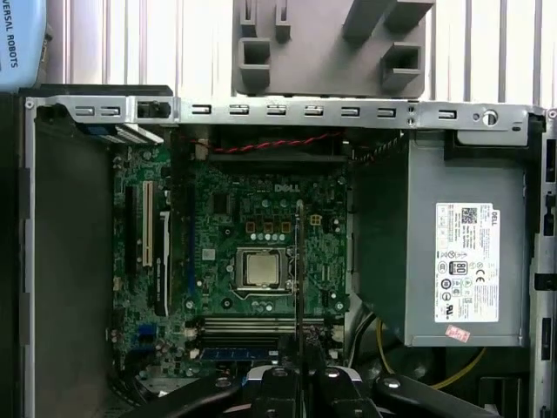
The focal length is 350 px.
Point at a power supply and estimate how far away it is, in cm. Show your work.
Pixel: (452, 244)
Edge pixels: (443, 135), (443, 346)
Apparent size = 346 - 135 = 211 px
Actual size ≈ 13.7 cm
Distance = focal length × actual size / apparent size = 350 × 13.7 / 211 = 22.7 cm
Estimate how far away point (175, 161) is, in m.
0.29
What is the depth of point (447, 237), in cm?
22.3
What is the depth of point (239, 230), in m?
0.36
